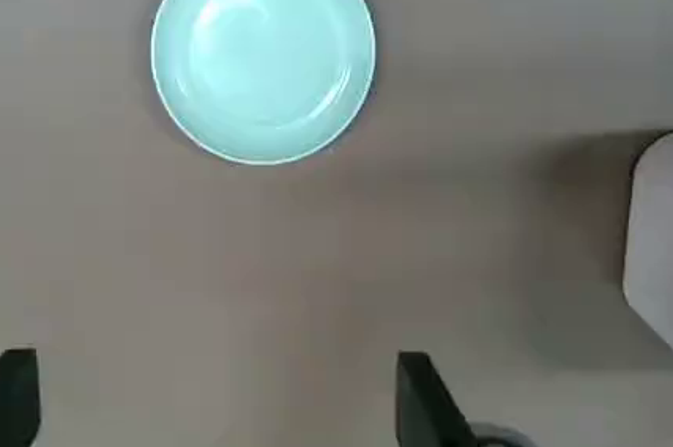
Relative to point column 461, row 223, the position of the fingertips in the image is lower.
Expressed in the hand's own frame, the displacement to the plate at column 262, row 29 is 0.9 centimetres right, 12.0 centimetres up and 41.7 centimetres forward.
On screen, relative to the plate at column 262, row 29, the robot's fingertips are lower.
